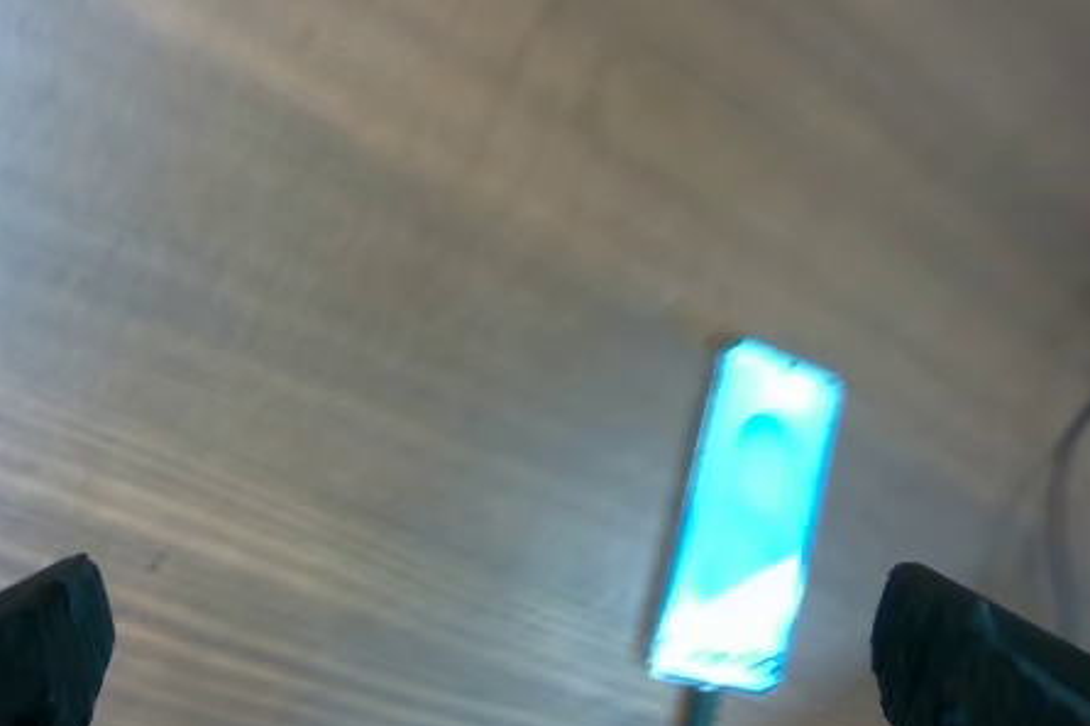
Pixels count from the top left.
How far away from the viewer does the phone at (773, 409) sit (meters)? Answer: 0.357 meters.
